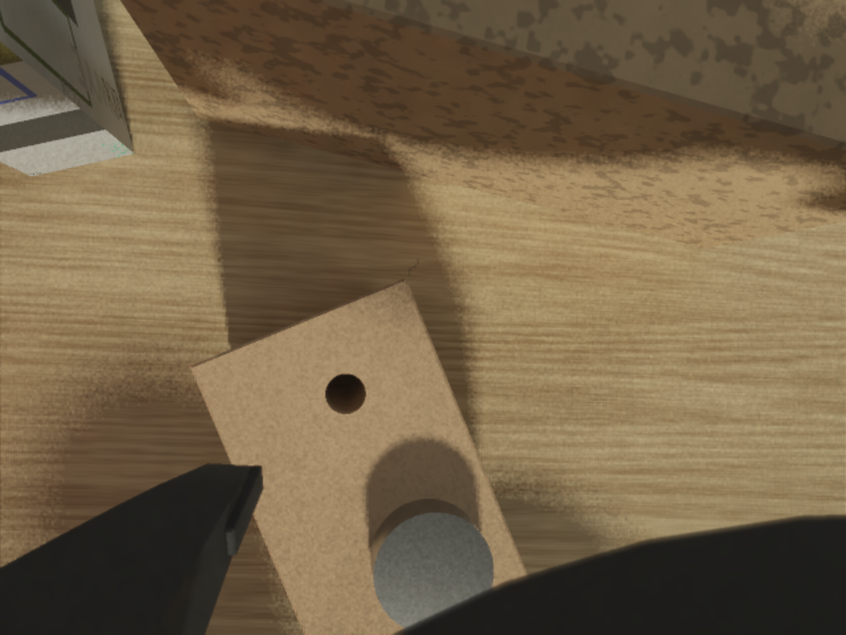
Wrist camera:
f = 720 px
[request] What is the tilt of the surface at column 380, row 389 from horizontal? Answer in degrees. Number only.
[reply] 0
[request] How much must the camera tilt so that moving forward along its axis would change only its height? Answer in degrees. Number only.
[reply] 7
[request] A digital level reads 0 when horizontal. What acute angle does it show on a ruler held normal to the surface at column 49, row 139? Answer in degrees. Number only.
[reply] 0
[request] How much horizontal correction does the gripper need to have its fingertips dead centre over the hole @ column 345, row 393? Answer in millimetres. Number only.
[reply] 39
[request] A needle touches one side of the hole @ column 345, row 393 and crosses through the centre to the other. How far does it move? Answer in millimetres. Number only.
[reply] 8
